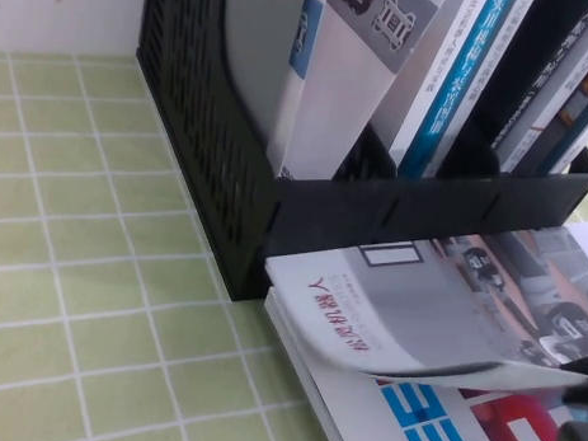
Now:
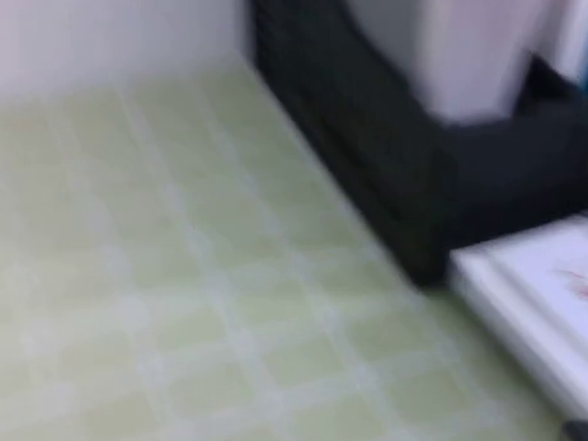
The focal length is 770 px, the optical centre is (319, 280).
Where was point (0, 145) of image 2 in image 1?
out of view
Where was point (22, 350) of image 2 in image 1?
out of view
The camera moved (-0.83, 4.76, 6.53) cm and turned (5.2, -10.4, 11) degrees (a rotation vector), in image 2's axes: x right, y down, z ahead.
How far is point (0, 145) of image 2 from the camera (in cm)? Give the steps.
In image 1: out of view, so can't triangulate
Estimated depth ≈ 54.4 cm
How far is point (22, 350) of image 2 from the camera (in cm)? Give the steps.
In image 1: out of view, so can't triangulate
Estimated depth ≈ 41.1 cm
